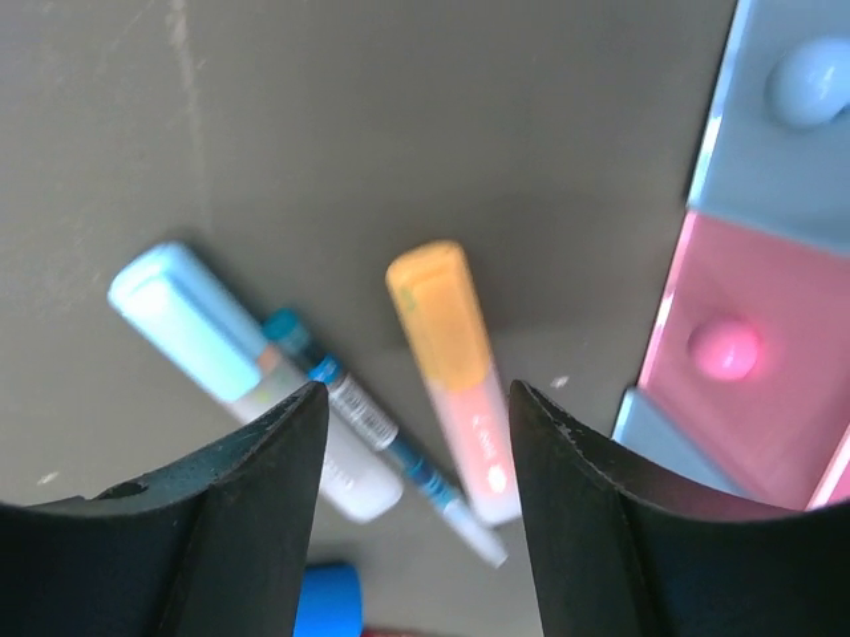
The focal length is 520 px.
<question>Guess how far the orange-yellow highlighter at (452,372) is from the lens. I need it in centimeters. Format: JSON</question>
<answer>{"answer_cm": 16.4}</answer>
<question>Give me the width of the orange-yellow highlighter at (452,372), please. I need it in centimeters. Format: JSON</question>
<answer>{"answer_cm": 2.3}</answer>
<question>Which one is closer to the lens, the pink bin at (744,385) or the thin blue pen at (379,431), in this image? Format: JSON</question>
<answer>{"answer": "pink bin"}</answer>
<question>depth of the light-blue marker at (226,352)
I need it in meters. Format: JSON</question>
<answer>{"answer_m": 0.143}</answer>
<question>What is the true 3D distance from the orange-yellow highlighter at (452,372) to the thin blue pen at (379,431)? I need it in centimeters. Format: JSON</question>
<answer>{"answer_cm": 3.5}</answer>
